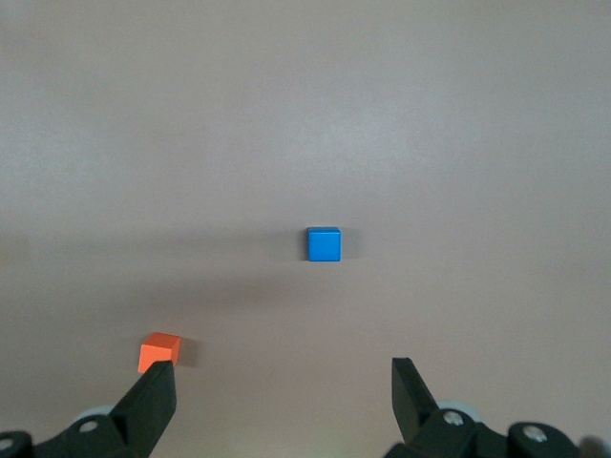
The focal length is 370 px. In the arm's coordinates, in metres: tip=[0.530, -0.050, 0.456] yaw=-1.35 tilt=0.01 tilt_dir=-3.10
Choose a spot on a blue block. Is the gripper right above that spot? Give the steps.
Blue block: pixel (324, 244)
Going straight down, the gripper lands at: (299, 231)
Offset right in the picture ~ 0.039 m
Offset up in the picture ~ -0.015 m
Picture right, in the arm's axes = (cos(yaw), sin(yaw)) = (cos(-1.35), sin(-1.35)) = (0.219, -0.976)
Picture up, in the arm's axes = (-sin(yaw), cos(yaw)) = (0.976, 0.219)
Move = offset right * picture right + offset up * picture up = 0.039 * (0.219, -0.976) + (-0.015) * (0.976, 0.219) = (-0.006, -0.041) m
Target = tip + move = (0.530, -0.050) + (-0.006, -0.041) = (0.524, -0.091) m
Length of the move = sqrt((-0.006)**2 + (-0.041)**2) = 0.041 m
Lined up (within 0.02 m)? 0.041 >= 0.02, so no
